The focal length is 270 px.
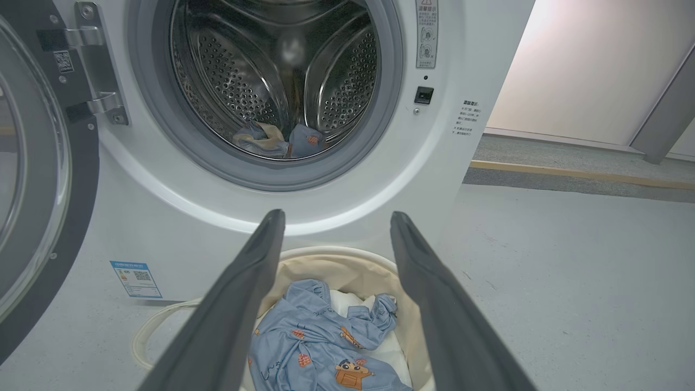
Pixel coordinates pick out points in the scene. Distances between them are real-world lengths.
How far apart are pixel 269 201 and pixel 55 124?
0.892 ft

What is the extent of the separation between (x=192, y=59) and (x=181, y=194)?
1.293 feet

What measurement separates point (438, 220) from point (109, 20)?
1.703ft

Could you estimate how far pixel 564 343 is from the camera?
0.605 meters

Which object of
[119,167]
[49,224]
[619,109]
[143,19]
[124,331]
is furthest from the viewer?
[619,109]

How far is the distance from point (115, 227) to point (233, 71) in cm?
43.5

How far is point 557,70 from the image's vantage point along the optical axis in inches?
50.48

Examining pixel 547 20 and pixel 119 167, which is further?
pixel 547 20

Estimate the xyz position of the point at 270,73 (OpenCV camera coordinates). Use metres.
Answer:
(-0.189, -0.287, 0.666)

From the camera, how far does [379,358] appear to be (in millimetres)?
414

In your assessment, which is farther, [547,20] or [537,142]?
[537,142]

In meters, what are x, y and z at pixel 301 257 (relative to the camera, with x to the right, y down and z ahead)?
(-0.078, 0.121, 0.466)

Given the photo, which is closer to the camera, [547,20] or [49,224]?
[49,224]

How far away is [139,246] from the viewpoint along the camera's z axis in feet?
1.487

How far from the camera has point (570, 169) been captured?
1183 millimetres

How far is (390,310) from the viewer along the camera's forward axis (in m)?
0.446

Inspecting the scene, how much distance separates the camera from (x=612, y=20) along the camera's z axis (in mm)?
1137

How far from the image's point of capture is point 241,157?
446mm

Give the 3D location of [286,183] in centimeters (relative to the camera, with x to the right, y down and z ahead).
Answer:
(-9.4, -0.8, 42.5)

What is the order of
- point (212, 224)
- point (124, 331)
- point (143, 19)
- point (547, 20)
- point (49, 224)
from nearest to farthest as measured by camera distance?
1. point (49, 224)
2. point (143, 19)
3. point (212, 224)
4. point (124, 331)
5. point (547, 20)

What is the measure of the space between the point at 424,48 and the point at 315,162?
0.219m

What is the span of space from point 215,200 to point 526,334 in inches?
29.19

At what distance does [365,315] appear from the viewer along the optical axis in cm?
45.1
